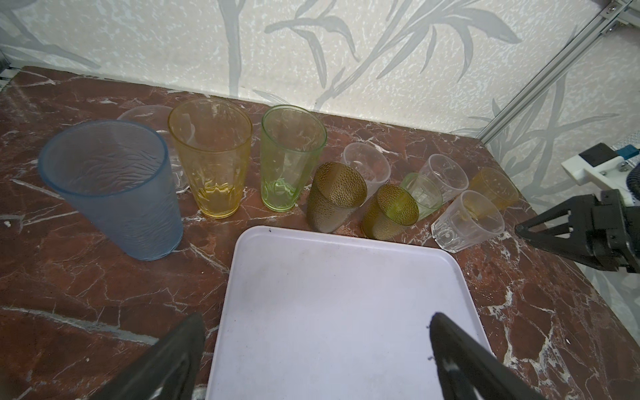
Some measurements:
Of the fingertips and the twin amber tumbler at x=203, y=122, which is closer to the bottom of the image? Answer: the fingertips
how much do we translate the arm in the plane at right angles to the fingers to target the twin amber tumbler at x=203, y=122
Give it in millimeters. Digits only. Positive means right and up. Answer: [-139, +42]
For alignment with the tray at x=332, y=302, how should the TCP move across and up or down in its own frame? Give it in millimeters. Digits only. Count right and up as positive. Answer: [+19, -173]
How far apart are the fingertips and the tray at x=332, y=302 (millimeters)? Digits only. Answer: 234
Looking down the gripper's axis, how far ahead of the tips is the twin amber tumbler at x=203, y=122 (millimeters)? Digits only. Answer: 219
